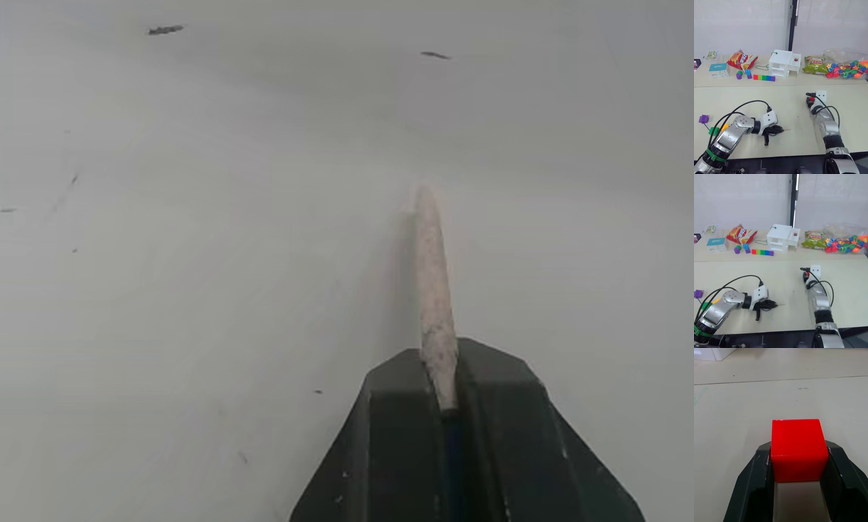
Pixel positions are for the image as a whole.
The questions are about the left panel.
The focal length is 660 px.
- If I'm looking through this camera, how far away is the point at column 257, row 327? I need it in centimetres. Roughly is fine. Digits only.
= 11
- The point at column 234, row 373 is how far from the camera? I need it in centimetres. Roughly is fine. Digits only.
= 10
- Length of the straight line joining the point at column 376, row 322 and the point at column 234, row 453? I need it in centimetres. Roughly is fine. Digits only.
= 3
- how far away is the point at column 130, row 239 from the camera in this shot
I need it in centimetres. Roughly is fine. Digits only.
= 12
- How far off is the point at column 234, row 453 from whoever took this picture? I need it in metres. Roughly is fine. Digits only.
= 0.10
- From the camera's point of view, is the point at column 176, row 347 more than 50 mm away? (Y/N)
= Y
